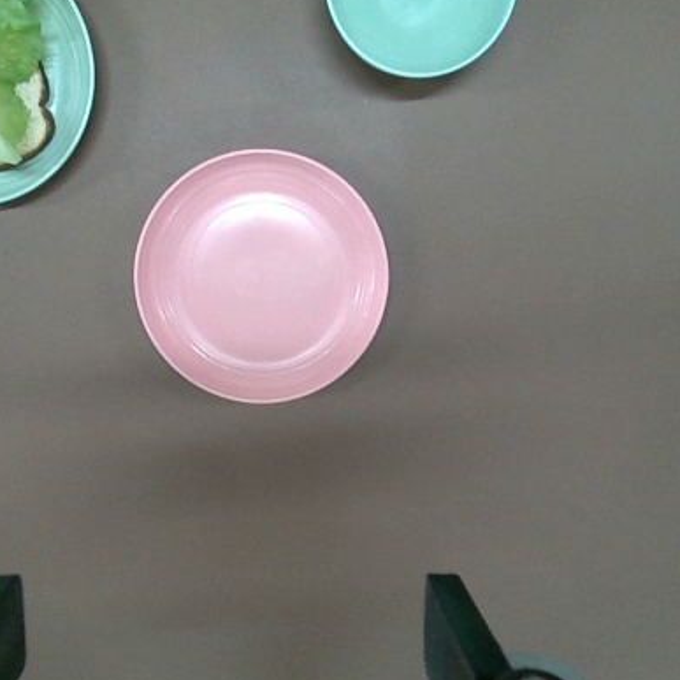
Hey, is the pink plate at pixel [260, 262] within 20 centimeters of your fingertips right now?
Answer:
Nope
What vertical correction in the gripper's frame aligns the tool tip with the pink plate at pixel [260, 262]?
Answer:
Up by 8.4 centimeters
